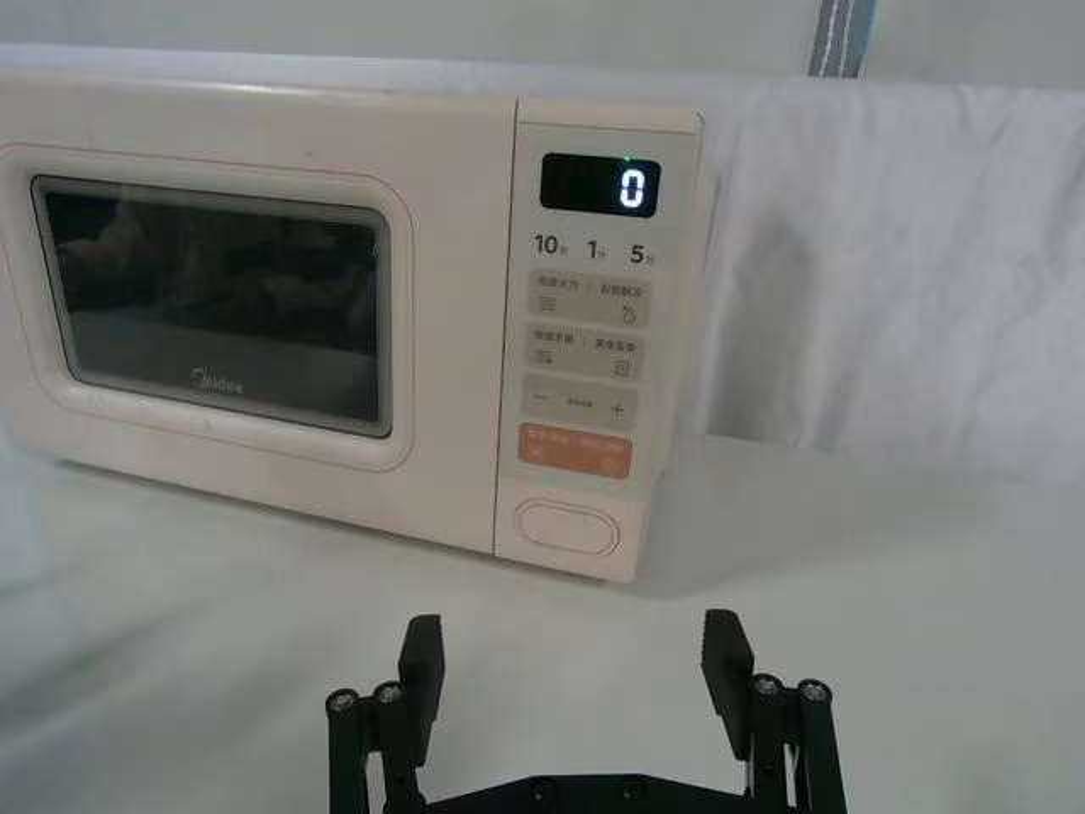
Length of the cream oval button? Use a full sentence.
Along its longest axis, the cream oval button measures 5.7 centimeters.
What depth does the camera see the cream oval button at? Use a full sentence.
The scene depth at the cream oval button is 36.2 centimeters.
